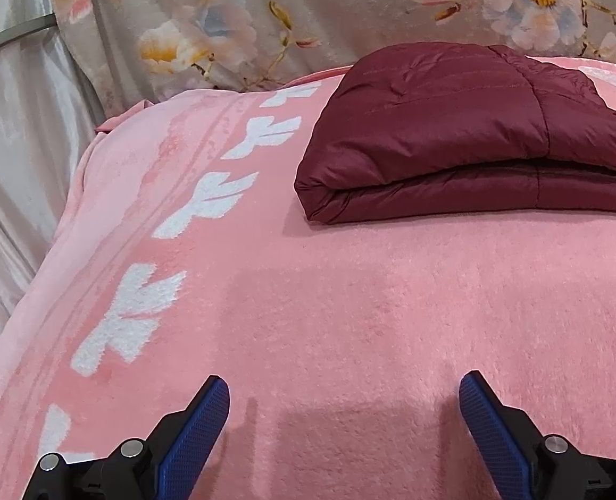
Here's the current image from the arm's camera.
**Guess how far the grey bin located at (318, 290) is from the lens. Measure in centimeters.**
No grey bin visible

**Point to the pink blanket.**
(345, 318)

**Point to the dark red quilted jacket.**
(473, 137)

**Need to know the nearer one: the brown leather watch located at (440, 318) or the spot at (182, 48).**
Not in view

